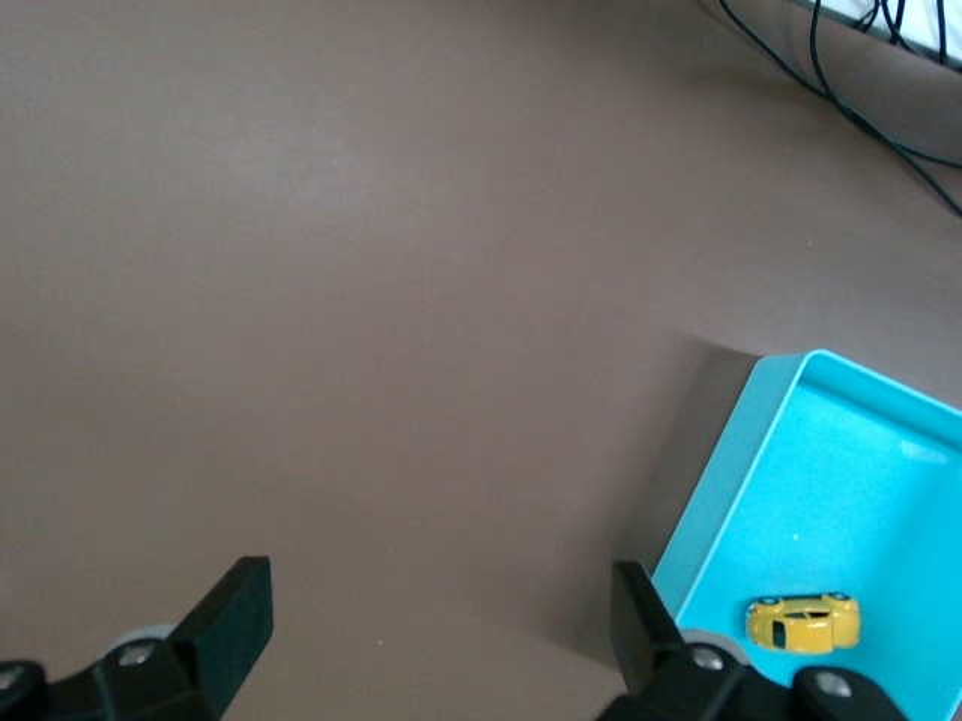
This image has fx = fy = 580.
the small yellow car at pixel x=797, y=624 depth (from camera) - 21 in.
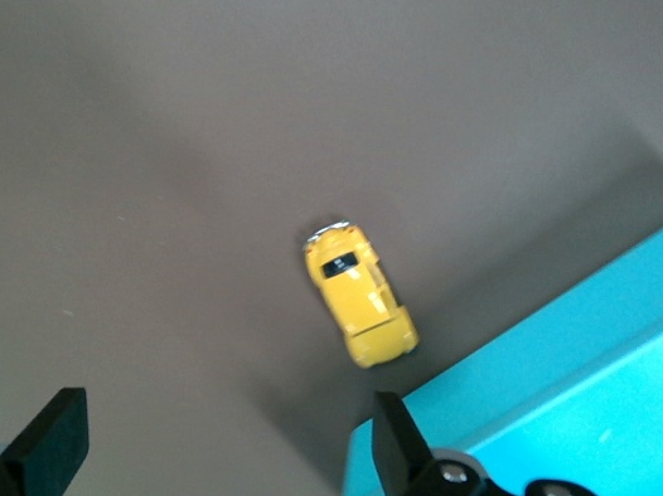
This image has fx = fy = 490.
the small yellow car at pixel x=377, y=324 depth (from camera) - 13 in.
